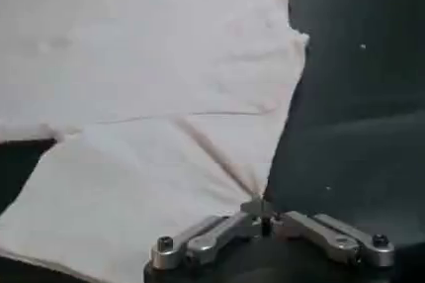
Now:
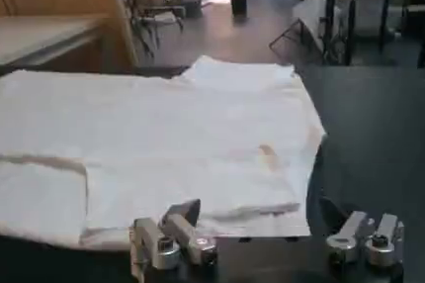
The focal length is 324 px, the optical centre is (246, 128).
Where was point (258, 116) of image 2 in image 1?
[215, 11]
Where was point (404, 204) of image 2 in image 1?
[334, 54]
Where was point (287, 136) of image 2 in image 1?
[242, 21]
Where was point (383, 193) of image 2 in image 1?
[320, 49]
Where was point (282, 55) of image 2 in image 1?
out of view
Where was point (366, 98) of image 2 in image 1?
out of view
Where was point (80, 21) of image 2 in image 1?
out of view
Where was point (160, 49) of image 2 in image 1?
out of view
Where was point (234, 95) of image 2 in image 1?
out of view
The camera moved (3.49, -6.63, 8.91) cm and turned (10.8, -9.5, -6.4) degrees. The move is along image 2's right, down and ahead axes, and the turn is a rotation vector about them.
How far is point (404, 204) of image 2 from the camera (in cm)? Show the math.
Match in image 1: (334, 54)
Lens distortion: small
With the camera's turn undone = (334, 54) rotated by (-10.8, 9.5, 6.4) degrees = (397, 127)
Parallax in y = 127 − 204 = -77 px
Pixels from centre = 127 − 128 = -1 px
Depth = (focal length × move down − pixels from centre × move ahead) / parallax = (324 × (-6.63) − (-1) × 8.91) / (-77) = (-2148.12 − (-8.91)) / (-77) = -2139.21 / (-77) = 27.8 cm
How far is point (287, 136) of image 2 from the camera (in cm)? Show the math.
Match in image 1: (242, 21)
Lens distortion: small
With the camera's turn undone = (242, 21) rotated by (-10.8, 9.5, 6.4) degrees = (304, 88)
Parallax in y = 88 − 136 = -48 px
Pixels from centre = 88 − 128 = -40 px
Depth = (focal length × move down − pixels from centre × move ahead) / parallax = (324 × (-6.63) − (-40) × 8.91) / (-48) = (-2148.12 − (-356.4)) / (-48) = -1791.72 / (-48) = 37.3 cm
